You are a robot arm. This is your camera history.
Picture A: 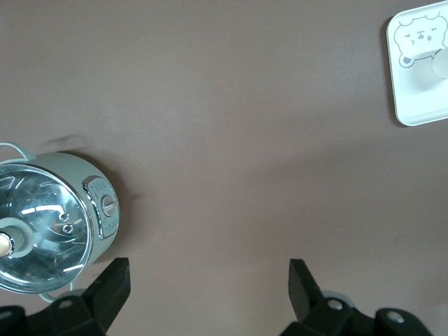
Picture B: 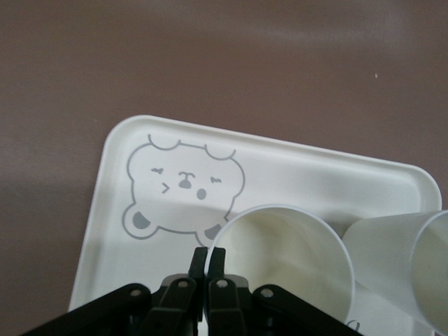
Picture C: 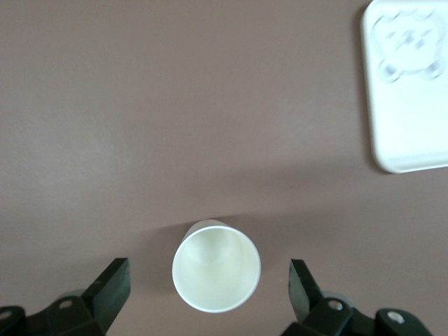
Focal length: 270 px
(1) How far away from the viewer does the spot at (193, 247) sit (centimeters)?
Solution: Roughly 31.1 centimeters.
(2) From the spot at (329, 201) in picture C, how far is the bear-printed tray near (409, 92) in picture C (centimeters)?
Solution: Approximately 18.0 centimeters.
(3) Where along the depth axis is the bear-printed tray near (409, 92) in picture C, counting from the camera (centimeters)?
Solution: I'd estimate 35.1 centimeters.
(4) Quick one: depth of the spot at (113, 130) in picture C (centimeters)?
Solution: Somewhere near 29.8 centimeters.
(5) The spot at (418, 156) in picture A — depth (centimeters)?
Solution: It's 57.2 centimeters away.
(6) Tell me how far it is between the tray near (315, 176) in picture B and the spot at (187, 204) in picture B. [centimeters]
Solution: 11.9 centimeters or so.
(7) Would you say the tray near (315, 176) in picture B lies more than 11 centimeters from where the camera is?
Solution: Yes.
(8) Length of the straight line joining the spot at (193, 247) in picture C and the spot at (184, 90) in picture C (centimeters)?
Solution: 18.0 centimeters
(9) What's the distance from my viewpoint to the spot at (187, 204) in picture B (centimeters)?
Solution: Its depth is about 23.6 centimeters.
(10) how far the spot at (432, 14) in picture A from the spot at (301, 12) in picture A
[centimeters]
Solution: It comes to 25.2 centimeters.
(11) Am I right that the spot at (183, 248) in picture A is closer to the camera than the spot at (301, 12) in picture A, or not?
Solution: No.
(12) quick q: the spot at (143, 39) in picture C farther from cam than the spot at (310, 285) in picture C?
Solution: Yes.
